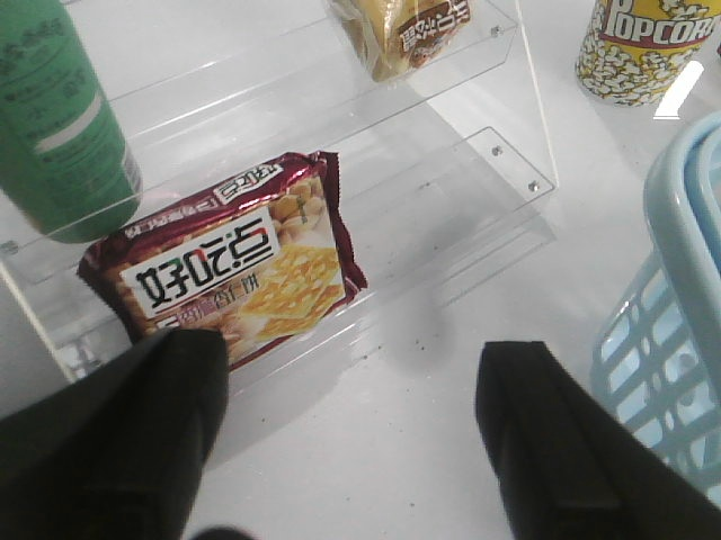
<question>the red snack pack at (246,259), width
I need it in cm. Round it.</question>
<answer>14 cm</answer>
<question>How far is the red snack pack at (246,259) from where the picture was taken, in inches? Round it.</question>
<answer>12 in</answer>
